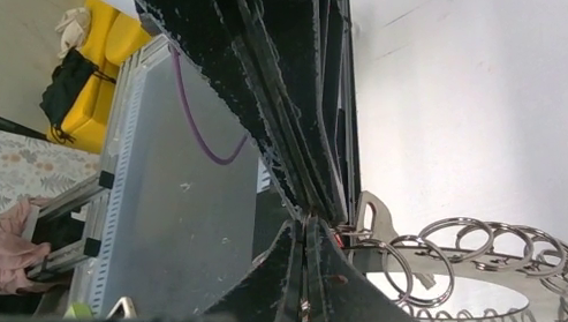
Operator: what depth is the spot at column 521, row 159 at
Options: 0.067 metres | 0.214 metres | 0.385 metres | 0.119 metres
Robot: 0.385 metres
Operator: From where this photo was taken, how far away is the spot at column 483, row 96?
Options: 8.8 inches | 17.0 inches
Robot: 17.0 inches
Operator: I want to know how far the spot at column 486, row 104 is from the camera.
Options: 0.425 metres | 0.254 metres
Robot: 0.425 metres
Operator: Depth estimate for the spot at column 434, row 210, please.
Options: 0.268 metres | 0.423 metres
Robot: 0.423 metres
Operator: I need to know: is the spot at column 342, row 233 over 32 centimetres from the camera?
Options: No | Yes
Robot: No
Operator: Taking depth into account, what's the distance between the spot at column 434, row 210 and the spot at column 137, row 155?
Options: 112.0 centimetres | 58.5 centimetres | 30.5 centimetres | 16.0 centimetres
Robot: 58.5 centimetres
